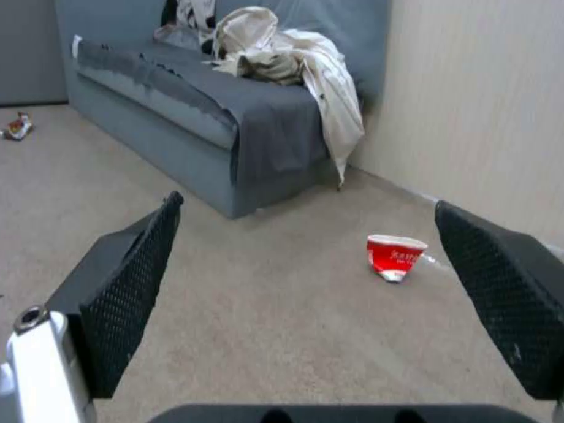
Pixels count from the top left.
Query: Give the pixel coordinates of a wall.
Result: (482, 105)
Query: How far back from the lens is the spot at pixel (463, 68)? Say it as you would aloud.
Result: One hundred seven centimetres.
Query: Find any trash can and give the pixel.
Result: Not visible.
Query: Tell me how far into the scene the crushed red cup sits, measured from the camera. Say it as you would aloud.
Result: Seventy-five centimetres.
